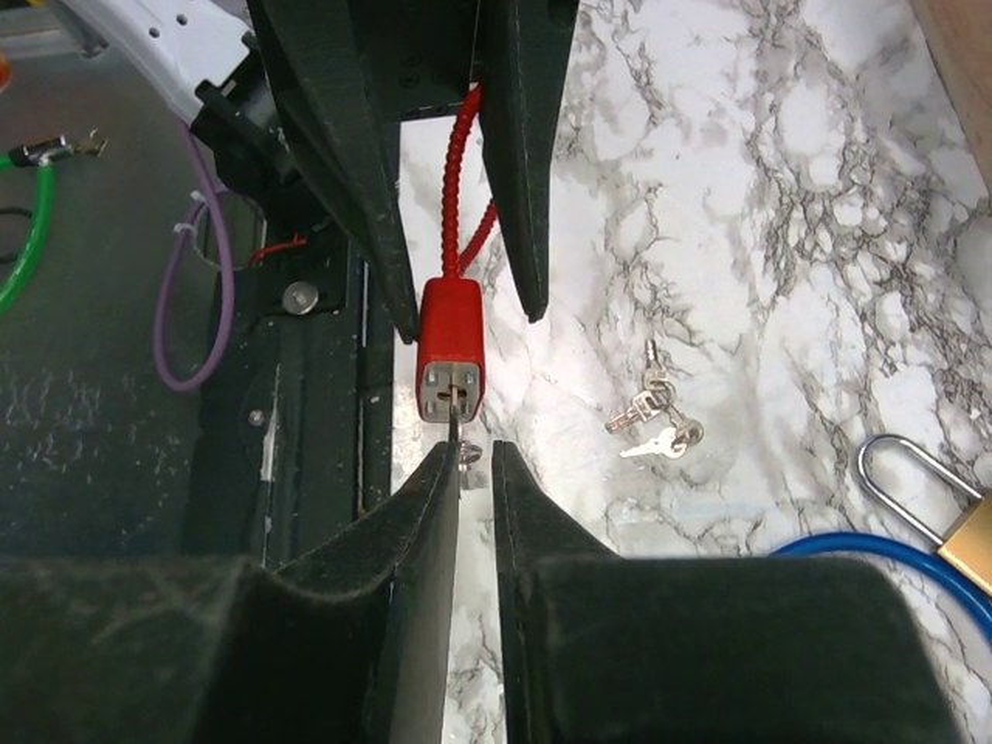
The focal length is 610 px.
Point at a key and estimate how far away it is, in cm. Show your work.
Position in the image: (645, 406)
Endpoints: (606, 425), (656, 400)
Apparent size = sqrt((656 - 606)**2 + (425 - 400)**2) = 56 px
Real size ~ 4.0 cm
Depth = focal length * real size / apparent size = 610 * 4.0 / 56 = 43.6 cm
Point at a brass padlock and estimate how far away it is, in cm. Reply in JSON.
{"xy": [966, 549], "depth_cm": 35.9}
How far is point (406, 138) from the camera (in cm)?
54.9
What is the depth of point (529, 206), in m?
0.16
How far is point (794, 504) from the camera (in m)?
0.40
